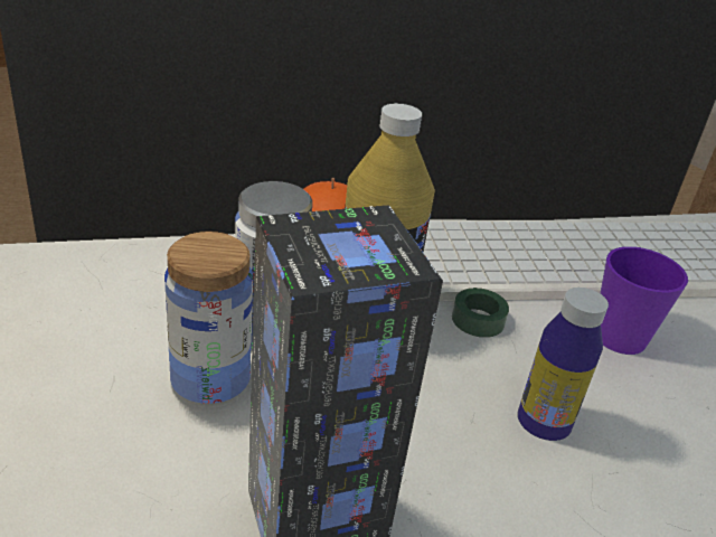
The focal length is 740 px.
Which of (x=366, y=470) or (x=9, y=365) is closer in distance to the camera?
(x=366, y=470)

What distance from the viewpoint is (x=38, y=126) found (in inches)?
38.41

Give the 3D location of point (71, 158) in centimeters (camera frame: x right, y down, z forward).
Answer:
(-39.4, -15.1, 101.1)

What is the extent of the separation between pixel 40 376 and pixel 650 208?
3.605 feet

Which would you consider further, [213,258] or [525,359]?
[525,359]

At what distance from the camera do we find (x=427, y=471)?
531 mm

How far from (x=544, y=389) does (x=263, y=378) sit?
0.782 feet

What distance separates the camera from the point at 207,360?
1.743ft

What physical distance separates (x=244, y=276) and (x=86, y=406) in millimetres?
161

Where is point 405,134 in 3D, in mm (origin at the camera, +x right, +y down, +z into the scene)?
(35, -98, 542)

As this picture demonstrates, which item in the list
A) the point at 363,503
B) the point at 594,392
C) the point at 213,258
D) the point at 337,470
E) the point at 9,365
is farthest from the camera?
the point at 594,392

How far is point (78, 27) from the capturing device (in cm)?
91.7

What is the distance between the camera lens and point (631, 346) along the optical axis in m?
0.658

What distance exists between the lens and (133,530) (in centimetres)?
46.7

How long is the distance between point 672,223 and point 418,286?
0.603 meters

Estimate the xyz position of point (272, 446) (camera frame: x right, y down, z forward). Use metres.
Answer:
(-0.047, 0.098, 0.403)

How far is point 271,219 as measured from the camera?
1.233 ft

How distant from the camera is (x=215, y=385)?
21.51 inches

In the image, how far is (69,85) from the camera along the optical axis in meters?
0.955

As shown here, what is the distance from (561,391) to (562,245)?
273 mm

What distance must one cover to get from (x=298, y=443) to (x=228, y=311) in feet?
0.512

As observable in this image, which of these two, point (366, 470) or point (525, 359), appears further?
point (525, 359)

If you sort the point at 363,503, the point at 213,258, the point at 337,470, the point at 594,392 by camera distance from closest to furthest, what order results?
the point at 337,470 < the point at 363,503 < the point at 213,258 < the point at 594,392
